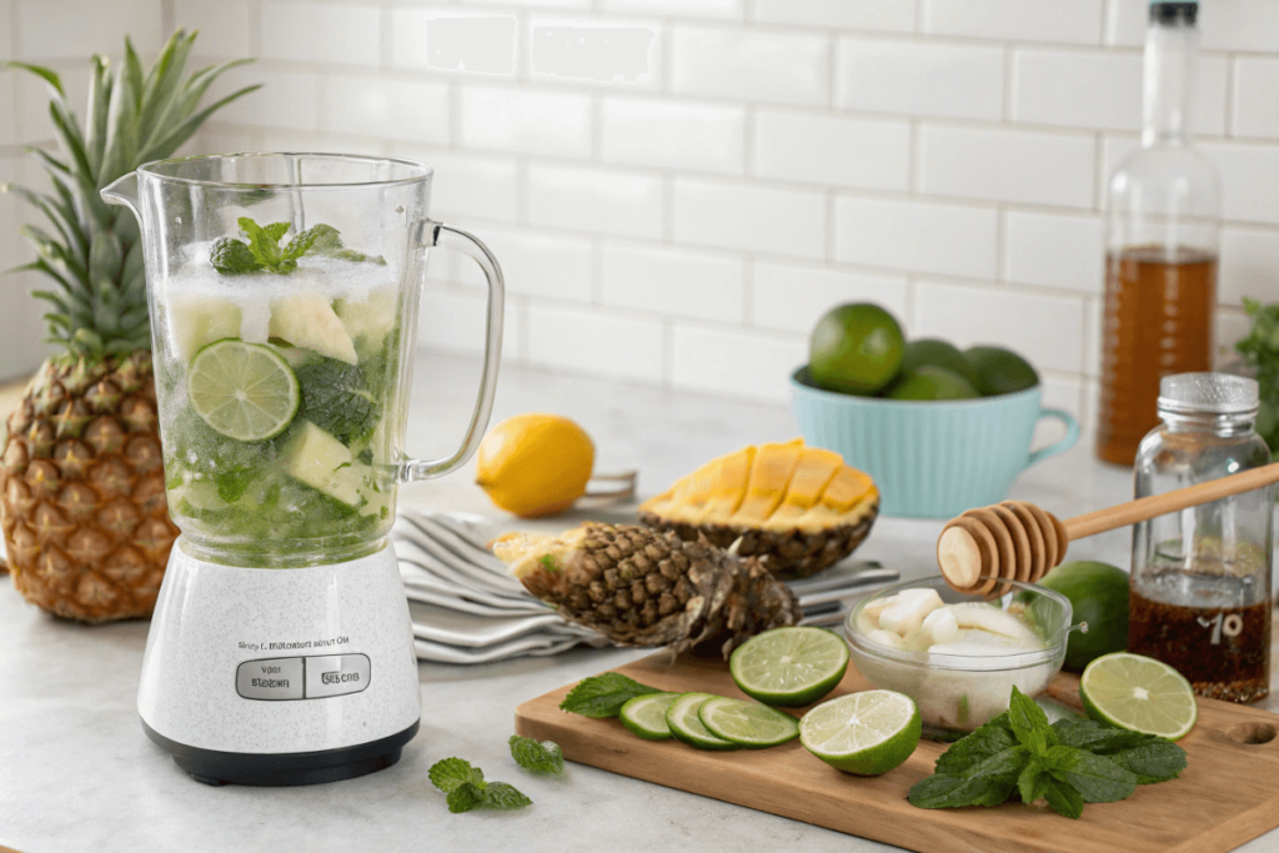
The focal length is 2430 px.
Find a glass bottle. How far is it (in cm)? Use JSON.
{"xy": [1205, 542], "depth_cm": 133.2}
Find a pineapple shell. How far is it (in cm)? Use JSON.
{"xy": [648, 586], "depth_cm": 130.4}
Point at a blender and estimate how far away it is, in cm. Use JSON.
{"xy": [286, 456], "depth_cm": 117.1}
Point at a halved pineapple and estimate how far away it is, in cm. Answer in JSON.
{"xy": [773, 505], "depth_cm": 148.2}
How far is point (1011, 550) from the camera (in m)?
1.26
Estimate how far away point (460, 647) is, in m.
1.38
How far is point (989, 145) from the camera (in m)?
1.86
